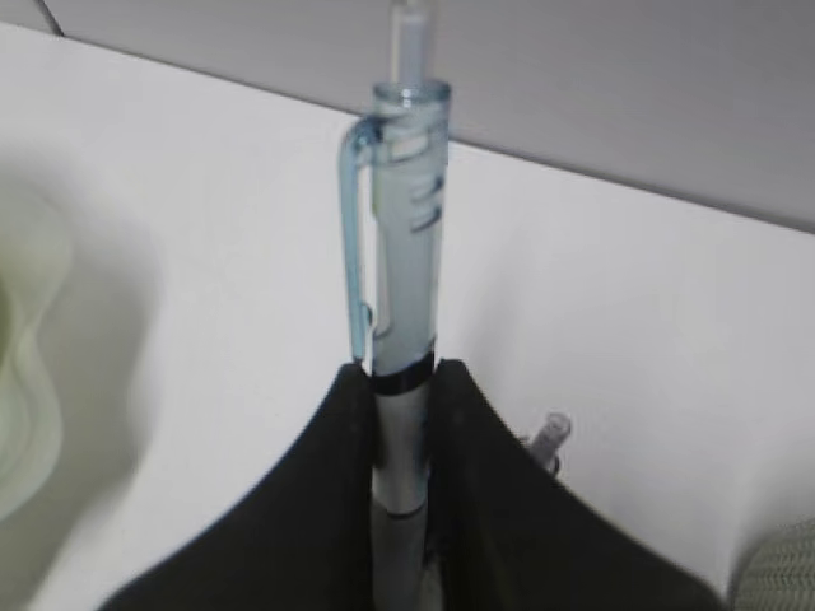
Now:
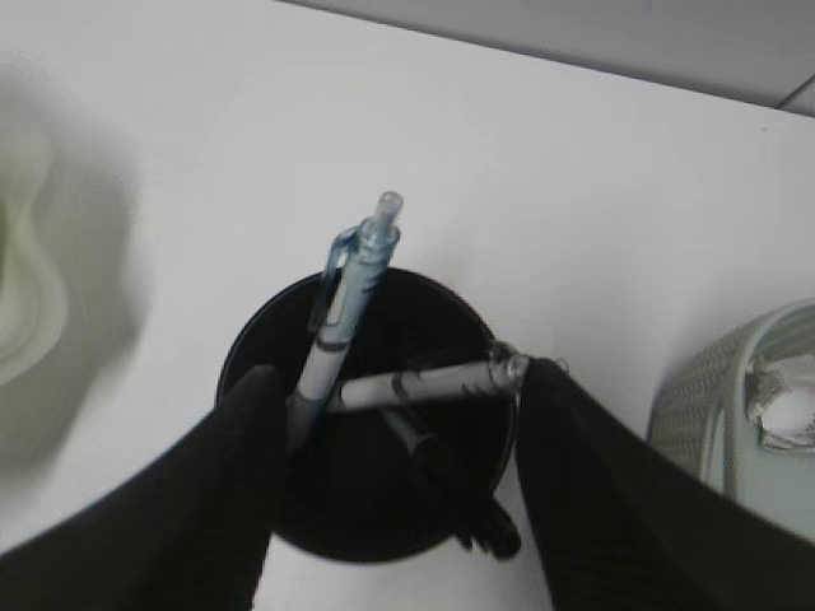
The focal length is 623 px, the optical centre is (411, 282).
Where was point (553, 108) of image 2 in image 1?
[606, 237]
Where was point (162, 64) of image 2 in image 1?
[197, 169]
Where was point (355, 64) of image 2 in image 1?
hidden
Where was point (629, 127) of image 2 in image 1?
[688, 262]
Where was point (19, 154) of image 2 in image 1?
[33, 258]
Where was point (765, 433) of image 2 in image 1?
out of view
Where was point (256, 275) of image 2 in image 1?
[276, 404]
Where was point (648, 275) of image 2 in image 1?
[714, 429]
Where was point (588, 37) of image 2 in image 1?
[646, 167]
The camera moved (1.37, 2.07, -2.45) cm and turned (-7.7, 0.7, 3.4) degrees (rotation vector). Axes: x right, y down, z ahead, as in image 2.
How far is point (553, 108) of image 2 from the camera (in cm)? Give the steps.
Match in image 1: (606, 237)
Lens distortion: small
Corrected for the turn = (606, 237) rotated by (7.7, -0.7, -3.4) degrees = (596, 140)
Parallax in x = 596 - 553 = 43 px
Pixels from centre = 596 - 411 = 185 px
Depth = (focal length * move right - pixels from centre * move ahead) / parallax = (623 * 1.37 - 185 * (-2.45)) / 43 = (853.51 - (-453.25)) / 43 = 1306.76 / 43 = 30.4 cm
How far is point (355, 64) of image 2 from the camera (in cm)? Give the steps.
Match in image 1: hidden, so can't triangulate
Depth ~ 30.3 cm
